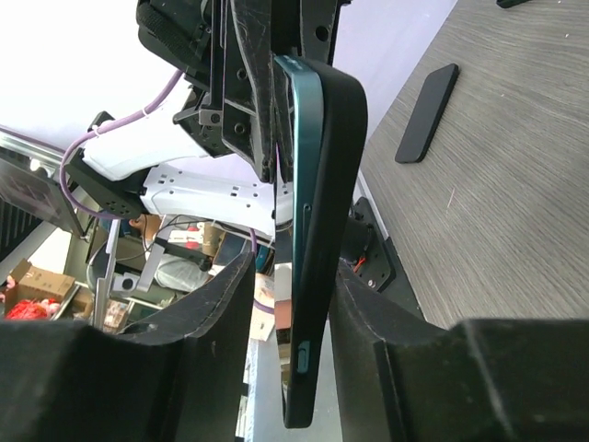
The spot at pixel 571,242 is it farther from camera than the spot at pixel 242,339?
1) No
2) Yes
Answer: 2)
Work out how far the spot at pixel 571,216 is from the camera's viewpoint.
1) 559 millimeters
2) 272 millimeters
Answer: 2)
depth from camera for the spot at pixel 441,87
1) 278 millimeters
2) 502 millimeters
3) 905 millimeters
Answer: 2)
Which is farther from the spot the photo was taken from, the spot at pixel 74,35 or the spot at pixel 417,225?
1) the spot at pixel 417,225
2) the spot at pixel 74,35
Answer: 2)
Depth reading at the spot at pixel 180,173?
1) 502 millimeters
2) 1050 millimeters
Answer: 1)
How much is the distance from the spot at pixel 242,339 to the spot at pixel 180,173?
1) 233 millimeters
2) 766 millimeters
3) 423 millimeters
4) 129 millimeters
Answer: 3)
